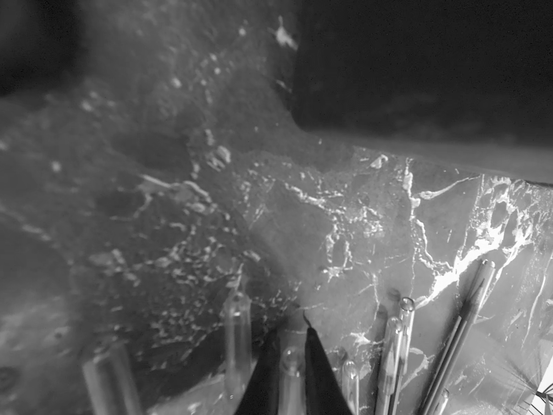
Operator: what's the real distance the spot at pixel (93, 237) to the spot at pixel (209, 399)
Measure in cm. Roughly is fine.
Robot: The distance of the spot at pixel (93, 237) from the spot at pixel (209, 399) is about 7 cm.
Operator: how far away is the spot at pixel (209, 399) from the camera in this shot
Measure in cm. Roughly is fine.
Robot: The distance from the camera to the spot at pixel (209, 399) is 9 cm.
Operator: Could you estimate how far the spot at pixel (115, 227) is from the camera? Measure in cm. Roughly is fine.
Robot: The distance between the lens and the spot at pixel (115, 227) is 6 cm.
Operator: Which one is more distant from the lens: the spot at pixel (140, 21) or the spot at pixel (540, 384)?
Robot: Between the spot at pixel (140, 21) and the spot at pixel (540, 384), the object deeper in the scene is the spot at pixel (540, 384).
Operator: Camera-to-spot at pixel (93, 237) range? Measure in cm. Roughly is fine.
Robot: The z-distance from the camera to the spot at pixel (93, 237) is 6 cm.
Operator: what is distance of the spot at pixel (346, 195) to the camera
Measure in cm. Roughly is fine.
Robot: The photo places the spot at pixel (346, 195) at a depth of 10 cm.
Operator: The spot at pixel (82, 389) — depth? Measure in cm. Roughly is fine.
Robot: From the viewpoint of this photo, the spot at pixel (82, 389) is 7 cm away.
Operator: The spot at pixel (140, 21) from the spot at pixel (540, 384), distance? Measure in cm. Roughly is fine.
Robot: The spot at pixel (140, 21) and the spot at pixel (540, 384) sit about 85 cm from each other.
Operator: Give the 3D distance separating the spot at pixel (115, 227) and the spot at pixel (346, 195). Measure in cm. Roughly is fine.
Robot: The Euclidean distance from the spot at pixel (115, 227) to the spot at pixel (346, 195) measures 8 cm.
